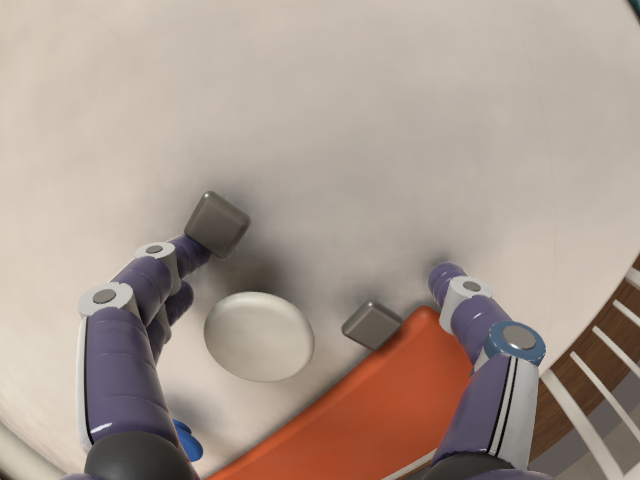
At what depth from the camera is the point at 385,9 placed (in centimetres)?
9.6

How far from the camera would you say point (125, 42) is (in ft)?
0.314

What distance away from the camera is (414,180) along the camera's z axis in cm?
12.3

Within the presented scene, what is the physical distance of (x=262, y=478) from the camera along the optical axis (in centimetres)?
19.6

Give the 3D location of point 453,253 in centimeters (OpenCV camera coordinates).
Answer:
(6.5, 0.7, 13.6)

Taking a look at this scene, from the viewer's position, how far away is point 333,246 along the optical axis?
13.4cm

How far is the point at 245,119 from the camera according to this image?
0.370 ft

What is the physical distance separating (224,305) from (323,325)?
0.059 meters

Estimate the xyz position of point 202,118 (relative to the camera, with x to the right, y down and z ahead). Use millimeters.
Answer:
(-49, -51, 112)

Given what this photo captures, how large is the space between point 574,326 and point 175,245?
0.261 m

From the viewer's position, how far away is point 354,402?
15.5 cm

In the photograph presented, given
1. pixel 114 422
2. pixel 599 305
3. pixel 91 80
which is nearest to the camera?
pixel 114 422

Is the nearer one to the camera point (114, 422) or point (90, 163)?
point (114, 422)

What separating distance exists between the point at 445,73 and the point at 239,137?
92 millimetres

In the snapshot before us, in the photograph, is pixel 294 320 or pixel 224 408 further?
pixel 224 408

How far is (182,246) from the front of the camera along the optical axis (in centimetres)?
10.6

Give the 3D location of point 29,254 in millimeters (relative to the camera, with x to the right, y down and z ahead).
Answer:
(-195, 10, 133)

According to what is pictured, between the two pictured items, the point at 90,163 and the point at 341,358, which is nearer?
the point at 90,163

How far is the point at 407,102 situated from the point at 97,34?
15.2 centimetres

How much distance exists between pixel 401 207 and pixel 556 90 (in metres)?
0.108

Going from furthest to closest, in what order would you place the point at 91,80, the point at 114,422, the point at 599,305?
the point at 599,305 > the point at 91,80 > the point at 114,422

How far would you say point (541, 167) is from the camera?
0.120m
